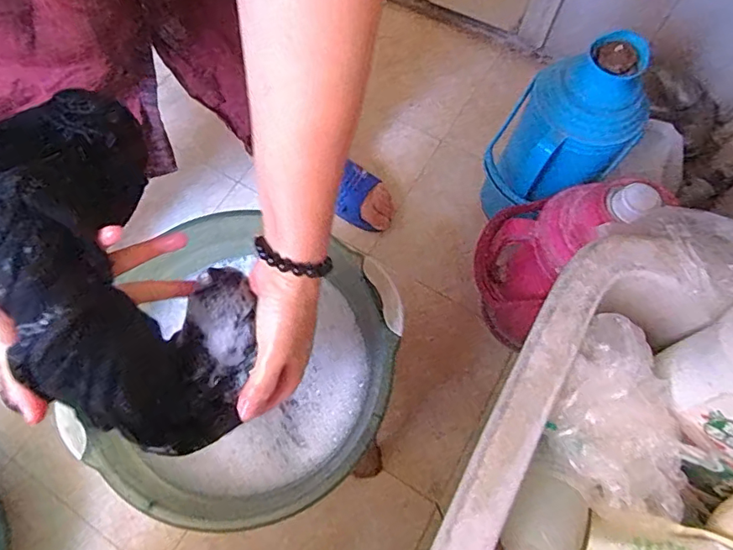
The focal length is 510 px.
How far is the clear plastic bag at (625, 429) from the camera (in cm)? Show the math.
Edge pixels: (605, 312), (630, 511)
Physical span ≈ 14.8 cm
Span in the image = √((630 − 605)² + (511 − 312)²) = 201 px
Distance = focal length × physical span / span in the image = 510 × 14.8 / 201 = 37.6 cm
